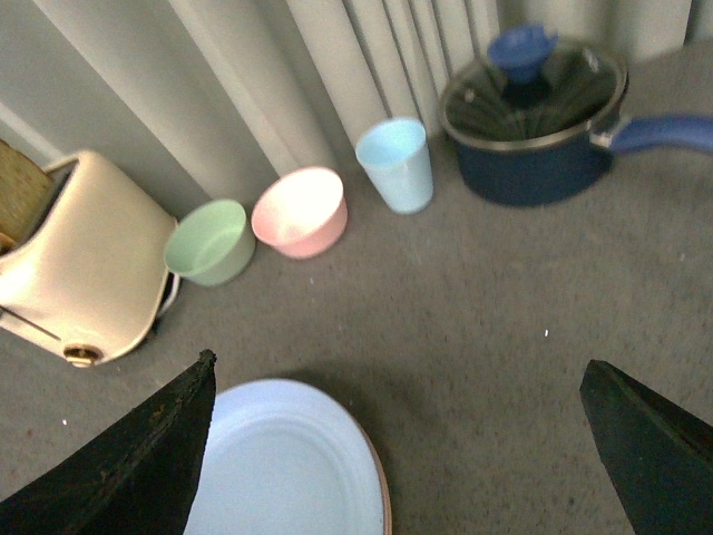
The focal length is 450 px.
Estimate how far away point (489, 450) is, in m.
0.322
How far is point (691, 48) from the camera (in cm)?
49.2
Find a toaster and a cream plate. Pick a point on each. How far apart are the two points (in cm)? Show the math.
Toaster: pixel (85, 279), depth: about 45.3 cm
Cream plate: pixel (291, 467), depth: about 35.3 cm
Offset across the image: about 27.2 cm
Depth offset = 45.3 - 35.3 = 10.0 cm
Total distance = sqrt(offset across the image^2 + depth offset^2) = sqrt(27.2^2 + 10.0^2) = 29.0 cm
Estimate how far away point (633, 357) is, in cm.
32.3
